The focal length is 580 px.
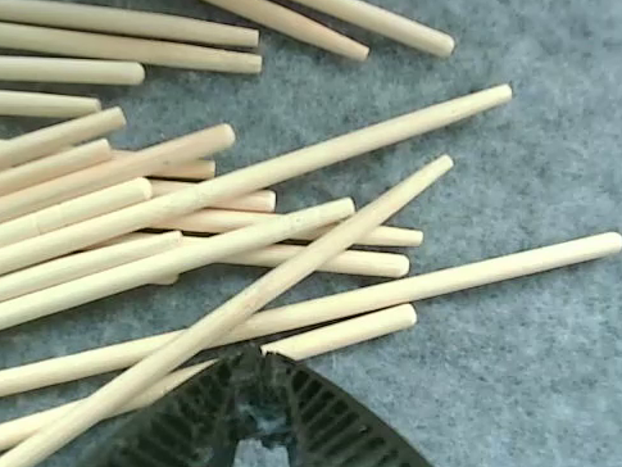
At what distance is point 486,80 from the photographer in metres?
0.158

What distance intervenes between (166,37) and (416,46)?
0.214 feet

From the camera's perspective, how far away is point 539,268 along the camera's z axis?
0.146 meters

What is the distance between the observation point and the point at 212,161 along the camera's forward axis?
0.461 feet

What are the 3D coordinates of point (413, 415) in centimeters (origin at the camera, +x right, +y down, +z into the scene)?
(2.5, 4.4, 13.9)

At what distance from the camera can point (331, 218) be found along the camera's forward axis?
13.6 cm

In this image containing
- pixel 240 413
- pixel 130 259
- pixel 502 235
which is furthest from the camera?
pixel 502 235

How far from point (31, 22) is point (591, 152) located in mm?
148

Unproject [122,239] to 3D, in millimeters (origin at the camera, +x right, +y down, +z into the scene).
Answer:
(-44, 1, 133)

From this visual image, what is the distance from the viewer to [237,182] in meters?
0.135

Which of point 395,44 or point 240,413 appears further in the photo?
point 395,44

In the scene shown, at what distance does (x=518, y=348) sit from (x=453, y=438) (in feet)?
0.091

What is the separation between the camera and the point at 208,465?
0.089 meters

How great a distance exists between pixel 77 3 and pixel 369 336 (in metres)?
0.112

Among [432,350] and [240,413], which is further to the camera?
[432,350]

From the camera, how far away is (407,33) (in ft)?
0.505

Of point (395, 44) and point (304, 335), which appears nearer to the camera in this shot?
point (304, 335)

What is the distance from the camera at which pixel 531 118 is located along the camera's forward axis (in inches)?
6.20

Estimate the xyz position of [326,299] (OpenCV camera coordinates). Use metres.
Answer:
(0.004, 0.016, 0.138)

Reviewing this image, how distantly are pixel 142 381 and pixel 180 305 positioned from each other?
0.021 m

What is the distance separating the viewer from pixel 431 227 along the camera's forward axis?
14.8cm

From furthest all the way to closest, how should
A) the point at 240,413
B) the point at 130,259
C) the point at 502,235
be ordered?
1. the point at 502,235
2. the point at 130,259
3. the point at 240,413

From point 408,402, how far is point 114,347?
71 mm
